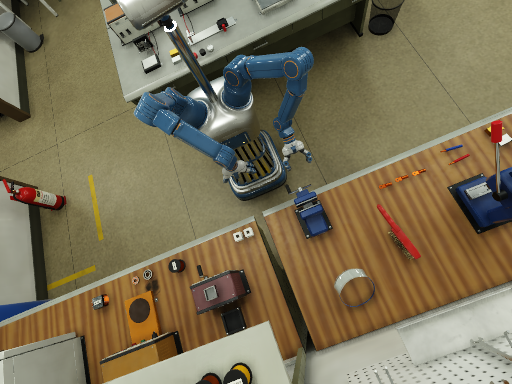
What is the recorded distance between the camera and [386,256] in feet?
4.11

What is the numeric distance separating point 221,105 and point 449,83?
2011 mm

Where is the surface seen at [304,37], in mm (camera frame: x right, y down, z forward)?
(443, -1410, 2450)

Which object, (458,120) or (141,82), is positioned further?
(458,120)

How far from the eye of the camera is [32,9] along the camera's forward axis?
12.001ft

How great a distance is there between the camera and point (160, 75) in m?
1.82

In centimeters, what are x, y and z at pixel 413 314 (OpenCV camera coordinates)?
(68.6, 53.4, 117.0)

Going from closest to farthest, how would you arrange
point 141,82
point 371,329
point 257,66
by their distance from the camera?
point 257,66
point 371,329
point 141,82

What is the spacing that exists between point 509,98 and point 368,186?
1.74m

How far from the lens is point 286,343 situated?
124.1cm

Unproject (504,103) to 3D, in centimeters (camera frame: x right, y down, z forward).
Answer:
(193.4, -68.9, 208.9)

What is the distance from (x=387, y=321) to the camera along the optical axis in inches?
46.57

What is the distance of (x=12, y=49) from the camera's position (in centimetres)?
329.1

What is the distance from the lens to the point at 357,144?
2.24m

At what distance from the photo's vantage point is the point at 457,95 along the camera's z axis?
2.18m

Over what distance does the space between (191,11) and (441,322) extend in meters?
2.25

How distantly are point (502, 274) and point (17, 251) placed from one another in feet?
11.10

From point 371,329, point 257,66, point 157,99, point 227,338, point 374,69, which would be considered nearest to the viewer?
point 227,338

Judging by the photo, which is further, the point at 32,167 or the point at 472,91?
the point at 32,167

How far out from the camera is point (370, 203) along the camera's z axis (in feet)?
4.36

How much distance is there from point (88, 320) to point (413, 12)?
11.392 ft

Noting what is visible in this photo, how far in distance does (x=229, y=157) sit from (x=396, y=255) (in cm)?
89.1

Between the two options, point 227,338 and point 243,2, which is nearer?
point 227,338
